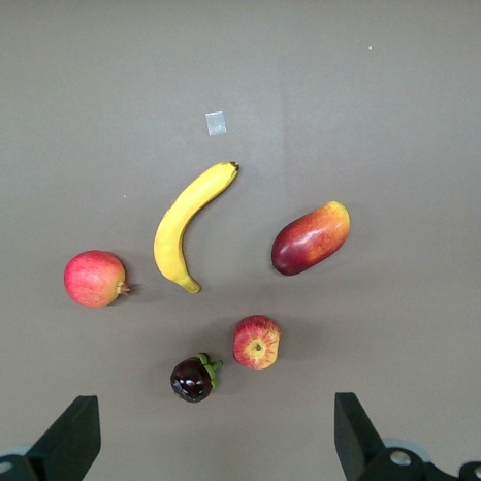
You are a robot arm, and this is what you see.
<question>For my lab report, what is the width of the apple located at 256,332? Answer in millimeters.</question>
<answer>I'd put it at 57 millimeters.</answer>
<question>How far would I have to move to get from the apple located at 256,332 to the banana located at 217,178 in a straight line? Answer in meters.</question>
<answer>Somewhere around 0.209 meters.</answer>
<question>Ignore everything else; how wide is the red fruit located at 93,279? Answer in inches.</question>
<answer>Just about 3.0 inches.</answer>
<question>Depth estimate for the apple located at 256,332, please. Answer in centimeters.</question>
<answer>Somewhere near 52.5 centimeters.</answer>
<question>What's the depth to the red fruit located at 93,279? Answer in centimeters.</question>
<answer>I'd say 51.5 centimeters.</answer>
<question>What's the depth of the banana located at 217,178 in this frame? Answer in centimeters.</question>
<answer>52.4 centimeters from the camera.</answer>
